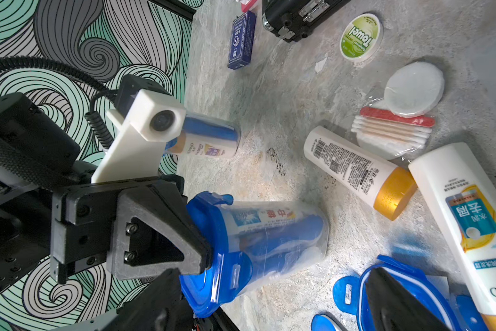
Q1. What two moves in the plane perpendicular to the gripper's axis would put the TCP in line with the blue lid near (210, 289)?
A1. 42 mm to the left / 60 mm down.

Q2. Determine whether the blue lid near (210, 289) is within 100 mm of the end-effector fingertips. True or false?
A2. True.

